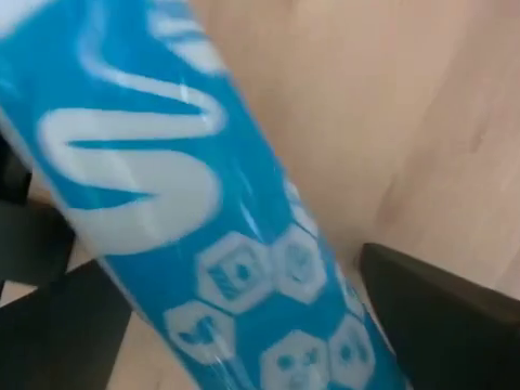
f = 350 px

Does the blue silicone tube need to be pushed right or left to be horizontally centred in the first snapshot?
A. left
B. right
B
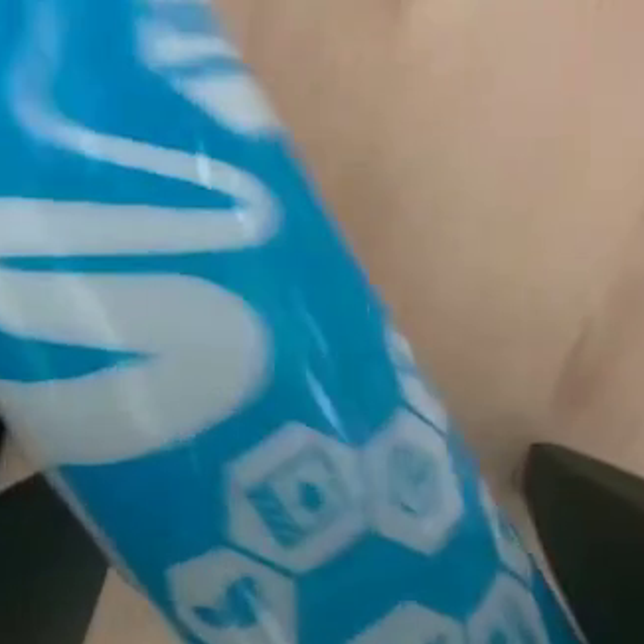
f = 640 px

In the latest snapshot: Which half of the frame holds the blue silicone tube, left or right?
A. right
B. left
B
